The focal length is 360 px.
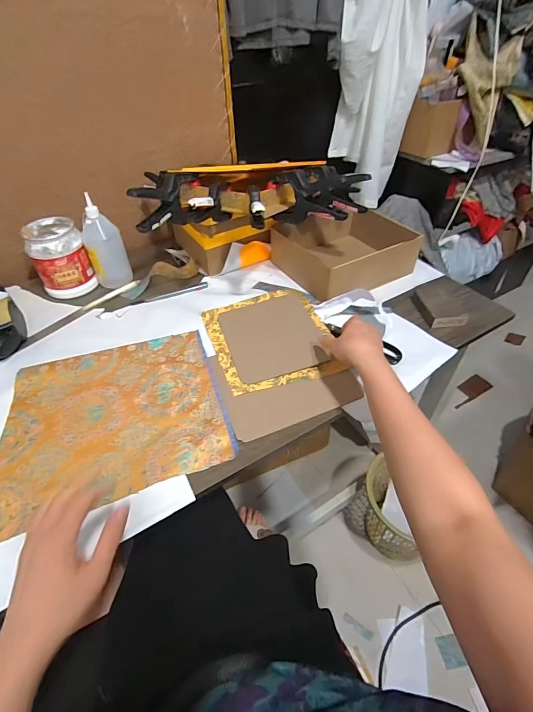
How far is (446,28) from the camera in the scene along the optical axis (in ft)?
3.610

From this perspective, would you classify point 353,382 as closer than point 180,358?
Yes

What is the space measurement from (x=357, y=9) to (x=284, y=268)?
0.704 m

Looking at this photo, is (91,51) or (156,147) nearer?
(91,51)

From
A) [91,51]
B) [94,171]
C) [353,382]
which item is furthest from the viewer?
[94,171]

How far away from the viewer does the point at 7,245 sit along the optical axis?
2.636ft

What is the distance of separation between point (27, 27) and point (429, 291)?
2.989ft

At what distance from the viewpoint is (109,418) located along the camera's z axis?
569mm

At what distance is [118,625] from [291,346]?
46.0 cm

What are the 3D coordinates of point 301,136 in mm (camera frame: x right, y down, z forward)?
(104, -660, 1082)

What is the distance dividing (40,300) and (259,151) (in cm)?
73.1

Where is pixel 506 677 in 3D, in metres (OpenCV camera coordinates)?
(0.157, 0.209, 0.234)

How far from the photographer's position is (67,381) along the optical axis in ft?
2.020

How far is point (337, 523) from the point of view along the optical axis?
111.8cm

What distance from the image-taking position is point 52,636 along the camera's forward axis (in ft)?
0.955

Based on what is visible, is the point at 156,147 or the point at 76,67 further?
the point at 156,147

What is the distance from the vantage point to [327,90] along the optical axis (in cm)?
102.5

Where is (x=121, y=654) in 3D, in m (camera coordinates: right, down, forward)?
(-0.163, 0.335, 0.404)

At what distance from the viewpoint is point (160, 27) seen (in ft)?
2.425

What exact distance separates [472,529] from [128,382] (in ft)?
1.724

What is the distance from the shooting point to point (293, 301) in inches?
29.09

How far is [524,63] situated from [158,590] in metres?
1.662

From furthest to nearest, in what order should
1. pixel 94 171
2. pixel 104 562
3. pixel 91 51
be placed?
1. pixel 94 171
2. pixel 91 51
3. pixel 104 562
